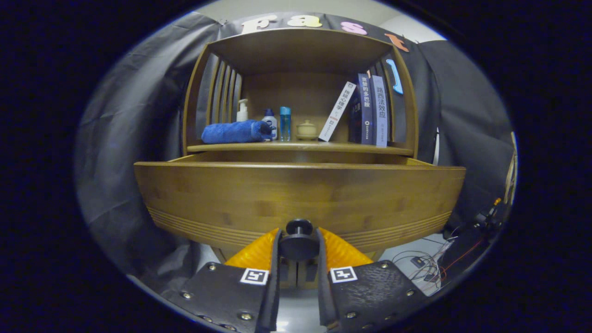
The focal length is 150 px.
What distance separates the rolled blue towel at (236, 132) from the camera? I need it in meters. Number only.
0.318
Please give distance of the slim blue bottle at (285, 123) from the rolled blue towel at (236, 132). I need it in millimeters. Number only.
242
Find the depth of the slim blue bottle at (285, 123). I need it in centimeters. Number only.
51.8
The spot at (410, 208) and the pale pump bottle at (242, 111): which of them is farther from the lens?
pale pump bottle at (242, 111)
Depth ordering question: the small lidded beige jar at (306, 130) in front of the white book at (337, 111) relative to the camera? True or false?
false
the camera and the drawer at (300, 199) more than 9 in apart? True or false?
false
